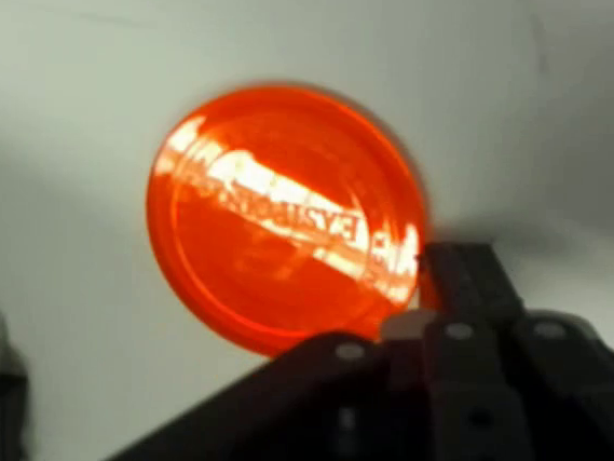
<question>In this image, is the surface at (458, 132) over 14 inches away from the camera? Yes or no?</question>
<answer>No</answer>
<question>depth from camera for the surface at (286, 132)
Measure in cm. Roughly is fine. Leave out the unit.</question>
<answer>17</answer>
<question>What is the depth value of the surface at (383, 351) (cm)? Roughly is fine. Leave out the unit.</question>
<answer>13</answer>
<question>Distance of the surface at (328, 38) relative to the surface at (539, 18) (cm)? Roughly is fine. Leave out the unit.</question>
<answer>4</answer>
